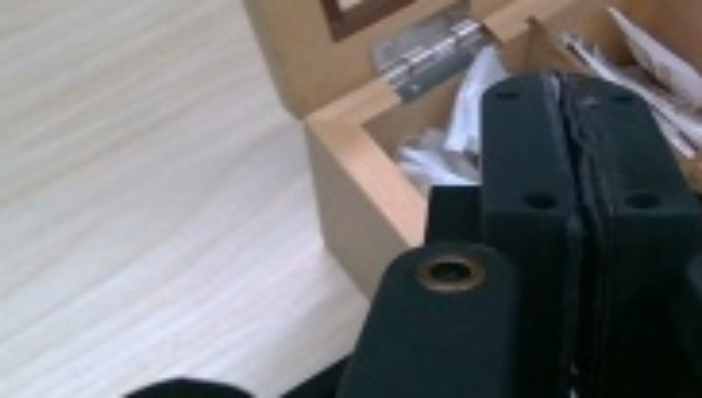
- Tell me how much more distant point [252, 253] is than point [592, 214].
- Approximately 229 mm.
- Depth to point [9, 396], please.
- Approximately 294 mm.
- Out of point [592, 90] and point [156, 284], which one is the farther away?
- Point [156, 284].
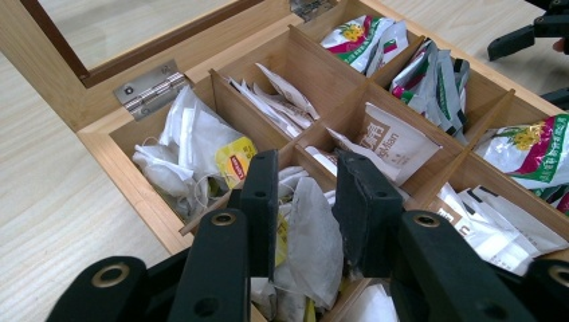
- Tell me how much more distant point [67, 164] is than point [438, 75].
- Approximately 31 mm.
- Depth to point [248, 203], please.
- Approximately 77 mm.
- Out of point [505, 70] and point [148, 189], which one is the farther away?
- Point [505, 70].
